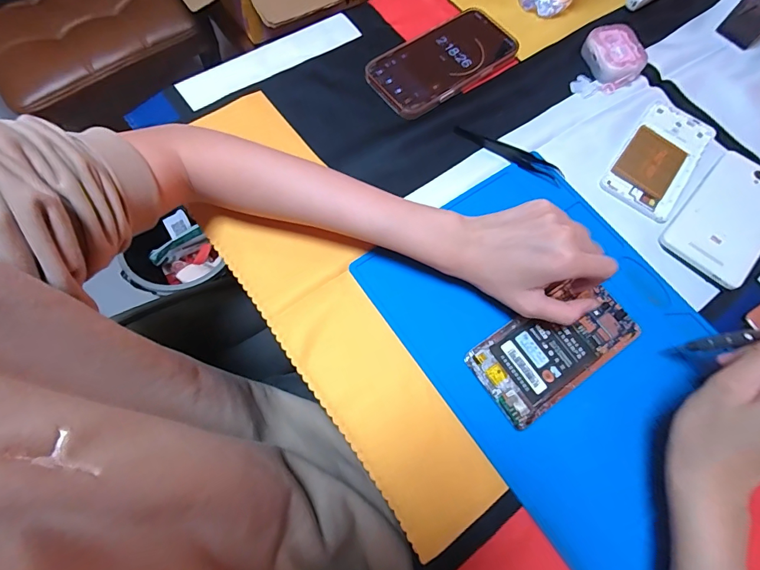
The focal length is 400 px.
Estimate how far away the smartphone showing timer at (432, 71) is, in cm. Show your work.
Edges: (380, 97), (499, 26)
True span across the line of sight ~ 15.1 cm
Span in pixels = sqrt((499 - 380)**2 + (97 - 26)**2) = 139 px
Depth = focal length * true span / span in pixels = 400 * 15.1 / 139 = 43.5 cm
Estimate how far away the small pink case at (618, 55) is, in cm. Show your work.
Edges: (598, 26), (630, 81)
True span across the line of sight ~ 7.0 cm
Span in pixels = sqrt((630 - 598)**2 + (81 - 26)**2) = 64 px
Depth = focal length * true span / span in pixels = 400 * 7.0 / 64 = 43.8 cm
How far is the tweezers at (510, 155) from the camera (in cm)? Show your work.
Edges: (454, 127), (563, 177)
True span across the line of sight ~ 12.0 cm
Span in pixels = sqrt((563 - 454)**2 + (177 - 127)**2) = 120 px
Depth = focal length * true span / span in pixels = 400 * 12.0 / 120 = 40.0 cm
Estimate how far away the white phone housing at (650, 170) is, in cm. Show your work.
Edges: (684, 112), (630, 206)
True span across the line of sight ~ 11.1 cm
Span in pixels = sqrt((684 - 630)**2 + (206 - 112)**2) = 108 px
Depth = focal length * true span / span in pixels = 400 * 11.1 / 108 = 41.1 cm
